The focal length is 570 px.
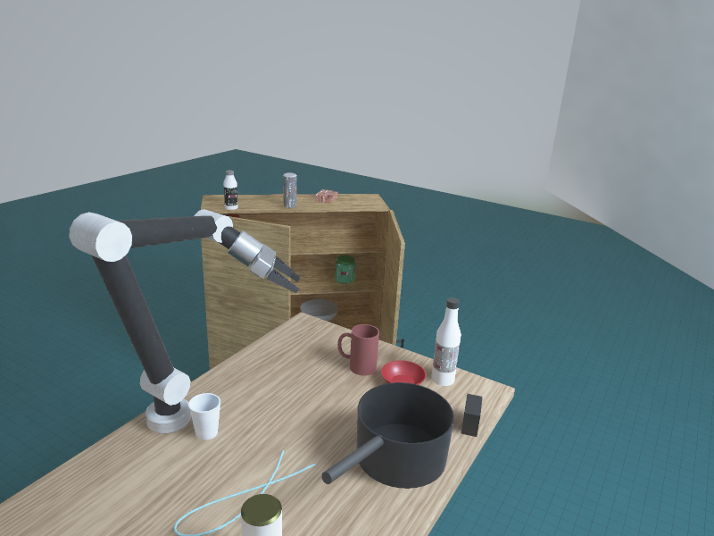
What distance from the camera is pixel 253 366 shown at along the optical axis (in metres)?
1.50

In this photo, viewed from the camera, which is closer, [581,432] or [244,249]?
[244,249]

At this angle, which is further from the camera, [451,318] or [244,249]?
[244,249]

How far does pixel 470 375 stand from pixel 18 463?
1.82 meters

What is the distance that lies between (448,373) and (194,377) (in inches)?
67.03

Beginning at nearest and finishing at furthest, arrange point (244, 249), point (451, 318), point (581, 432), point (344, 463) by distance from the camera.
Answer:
point (344, 463)
point (451, 318)
point (244, 249)
point (581, 432)

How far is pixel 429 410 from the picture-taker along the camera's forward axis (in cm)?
127.2

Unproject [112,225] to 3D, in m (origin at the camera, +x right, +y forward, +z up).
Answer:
(-0.423, 0.993, 0.073)

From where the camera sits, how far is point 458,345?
1432 mm

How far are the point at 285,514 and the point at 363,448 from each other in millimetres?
194

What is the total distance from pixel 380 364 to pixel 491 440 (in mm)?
1171

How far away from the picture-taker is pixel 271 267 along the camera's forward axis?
58.35 inches

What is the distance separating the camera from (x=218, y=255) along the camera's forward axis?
224.9cm

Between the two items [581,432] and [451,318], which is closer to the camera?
[451,318]

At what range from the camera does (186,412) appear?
127.1 cm

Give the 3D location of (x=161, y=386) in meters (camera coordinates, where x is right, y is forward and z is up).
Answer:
(-0.411, 1.207, -0.249)

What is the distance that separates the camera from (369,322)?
2.60 metres

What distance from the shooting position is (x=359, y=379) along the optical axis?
4.846 feet

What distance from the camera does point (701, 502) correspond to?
2.21 m

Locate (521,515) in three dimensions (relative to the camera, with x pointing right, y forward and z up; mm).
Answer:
(606, 2107, -911)

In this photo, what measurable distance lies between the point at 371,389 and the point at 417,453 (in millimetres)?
188

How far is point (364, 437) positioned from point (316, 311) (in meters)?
1.53

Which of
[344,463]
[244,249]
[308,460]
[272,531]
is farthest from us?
[244,249]
